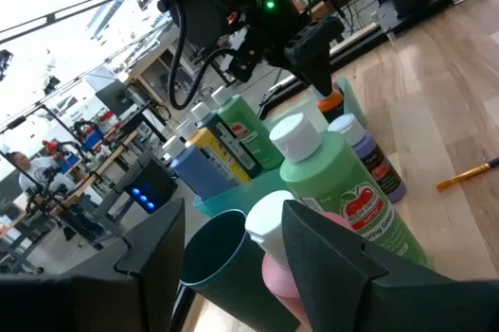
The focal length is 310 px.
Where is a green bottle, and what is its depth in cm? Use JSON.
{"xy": [235, 113], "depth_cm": 49.8}
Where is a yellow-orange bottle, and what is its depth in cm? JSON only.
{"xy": [200, 138], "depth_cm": 47.9}
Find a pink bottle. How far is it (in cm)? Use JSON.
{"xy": [262, 223], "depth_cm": 13.1}
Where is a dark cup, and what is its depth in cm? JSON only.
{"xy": [216, 279], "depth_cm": 23.2}
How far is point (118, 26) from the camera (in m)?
4.566
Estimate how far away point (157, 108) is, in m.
4.694
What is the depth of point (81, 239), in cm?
362.2
